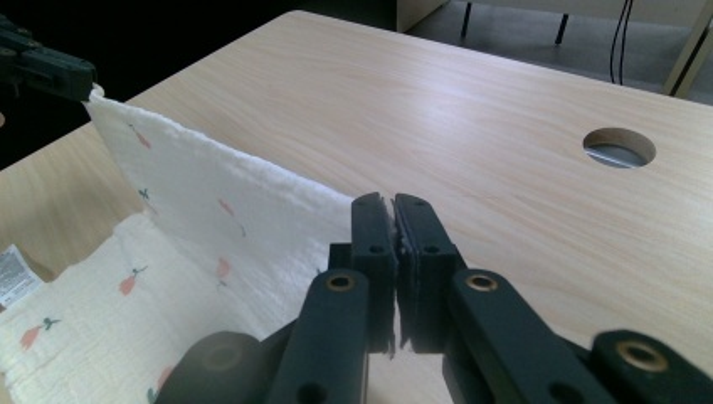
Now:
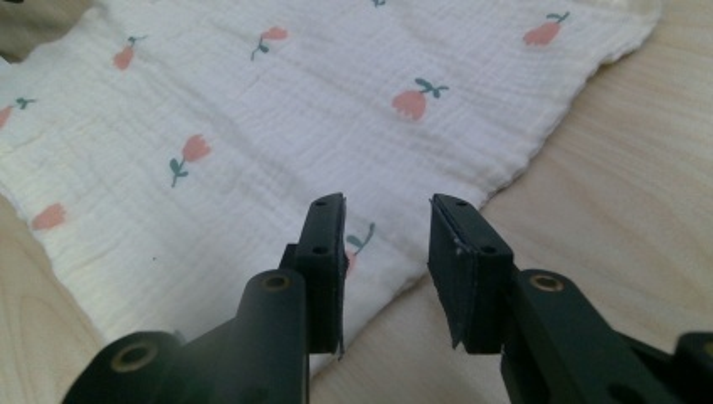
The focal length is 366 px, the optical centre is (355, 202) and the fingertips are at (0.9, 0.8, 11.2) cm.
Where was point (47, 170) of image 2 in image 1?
[57, 393]
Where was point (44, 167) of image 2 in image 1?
[55, 389]
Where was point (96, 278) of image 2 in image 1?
out of view
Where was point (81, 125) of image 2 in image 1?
[89, 348]
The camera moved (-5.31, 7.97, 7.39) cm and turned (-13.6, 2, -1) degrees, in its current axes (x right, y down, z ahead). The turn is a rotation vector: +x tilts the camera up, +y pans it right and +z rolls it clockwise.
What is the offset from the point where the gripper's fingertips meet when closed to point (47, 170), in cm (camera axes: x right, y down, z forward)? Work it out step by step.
Same point in image 1: (57, 393)
Lens distortion: small
With the camera's turn undone = (57, 393) rotated by (13.6, -2, 1) degrees = (60, 292)
Shift in y = 292 - 170 = 122 px
Pixels from centre = 292 - 202 = 90 px
Depth = (focal length × move down - pixels from centre × move ahead) / shift = (366 × 7.97 - 90 × 7.39) / 122 = (2917.02 - 665.1) / 122 = 2251.92 / 122 = 18.5 cm
Right of the camera = (x - centre x) × depth / focal length = (47 - 355) × 18.5 / 366 = -15.6 cm
Down from the camera = (y - centre y) × depth / focal length = (170 - 202) × 18.5 / 366 = -1.6 cm
Offset = (right, down, depth) - fingertips = (-15.6, -1.6, 18.5) - (0.9, 0.8, 11.2) = (-16.5, -2.4, 7.3) cm
Would closing now pinch that exact spot? no
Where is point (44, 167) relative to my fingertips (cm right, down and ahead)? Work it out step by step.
Same point in image 1: (55, 389)
Lens distortion: small
With the camera's turn undone = (55, 389) rotated by (13.6, -2, 1) degrees = (58, 288)
Shift in y = 288 - 167 = 121 px
Pixels from centre = 288 - 202 = 86 px
Depth = (focal length × move down - pixels from centre × move ahead) / shift = (366 × 7.97 - 86 × 7.39) / 121 = (2917.02 - 635.54) / 121 = 2281.48 / 121 = 18.9 cm
Right of the camera = (x - centre x) × depth / focal length = (44 - 355) × 18.9 / 366 = -16.1 cm
Down from the camera = (y - centre y) × depth / focal length = (167 - 202) × 18.9 / 366 = -1.8 cm
Offset = (right, down, depth) - fingertips = (-16.1, -1.8, 18.9) - (0.9, 0.8, 11.2) = (-17.0, -2.6, 7.7) cm
Would closing now pinch that exact spot? no
